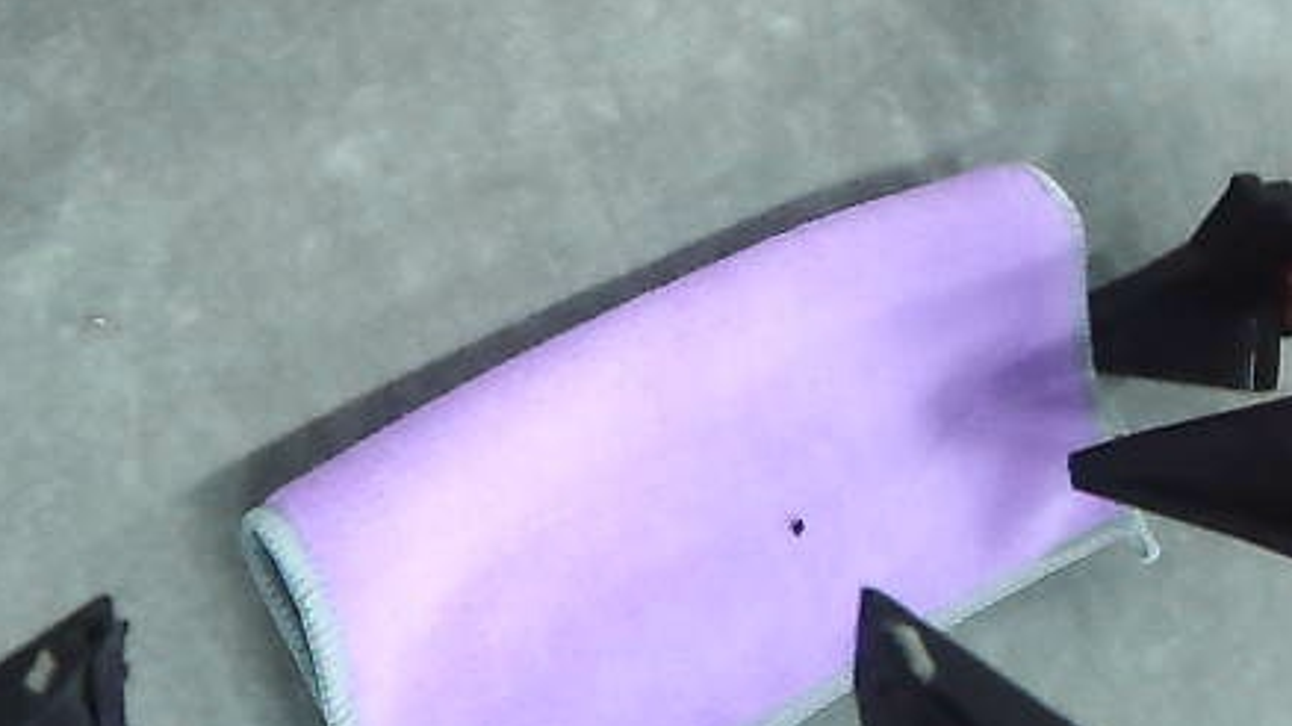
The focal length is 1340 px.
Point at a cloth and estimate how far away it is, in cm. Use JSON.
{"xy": [561, 597], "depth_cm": 30.3}
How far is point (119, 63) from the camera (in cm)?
29.0
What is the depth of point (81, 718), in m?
0.109
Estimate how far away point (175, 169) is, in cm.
29.2
